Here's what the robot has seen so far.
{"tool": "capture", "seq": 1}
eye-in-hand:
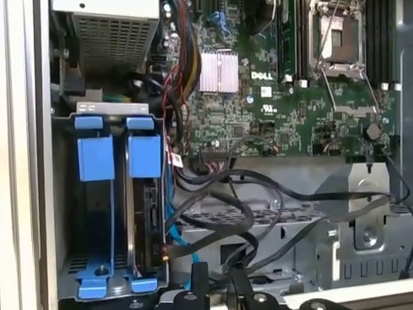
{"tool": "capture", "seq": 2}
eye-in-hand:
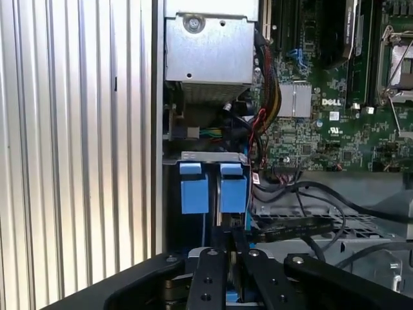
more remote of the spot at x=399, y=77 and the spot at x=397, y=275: spot at x=399, y=77
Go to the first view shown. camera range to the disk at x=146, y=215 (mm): 216
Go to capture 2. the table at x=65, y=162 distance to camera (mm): 341
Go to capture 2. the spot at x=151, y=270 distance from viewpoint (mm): 92
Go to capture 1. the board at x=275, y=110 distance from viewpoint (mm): 394
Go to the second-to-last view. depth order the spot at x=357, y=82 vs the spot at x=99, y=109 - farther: spot at x=357, y=82
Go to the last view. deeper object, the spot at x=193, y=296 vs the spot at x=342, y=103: spot at x=342, y=103
